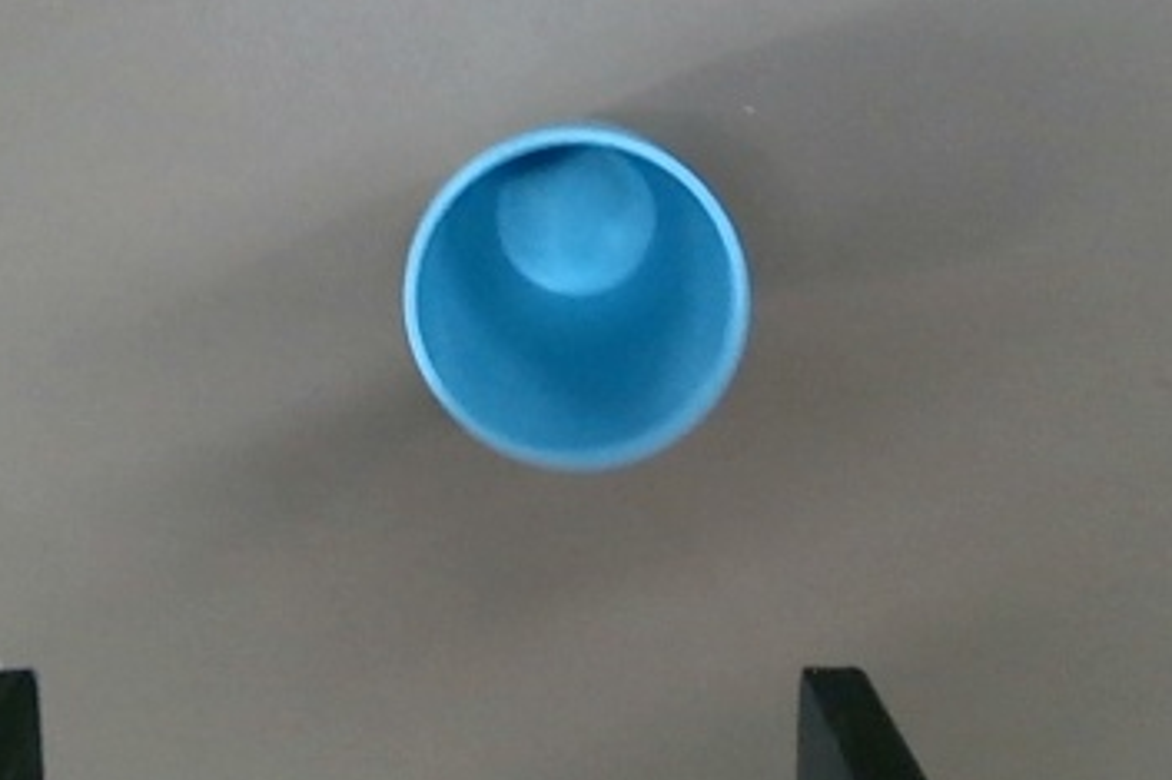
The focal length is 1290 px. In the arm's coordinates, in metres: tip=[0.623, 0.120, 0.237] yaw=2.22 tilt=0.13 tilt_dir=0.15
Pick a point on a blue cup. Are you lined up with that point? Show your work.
Blue cup: pixel (579, 293)
Where the gripper would land: (520, 252)
Error right in the picture ≈ 0.018 m
Error up in the picture ≈ -0.013 m
Picture right, in the arm's axes = (cos(yaw), sin(yaw)) = (cos(2.22), sin(2.22)) = (-0.605, 0.797)
Picture up, in the arm's axes = (-sin(yaw), cos(yaw)) = (-0.797, -0.605)
Move = error right × picture right + error up × picture up = 0.018 × (-0.605, 0.797) + (-0.013) × (-0.797, -0.605) = (-0.001, 0.022) m
Target = tip + move = (0.623, 0.120) + (-0.001, 0.022) = (0.622, 0.142) m
Length of the move = √((-0.001)² + 0.022²) = 0.022 m
Lined up (within 0.02 m)? 0.022 ≥ 0.02, so no
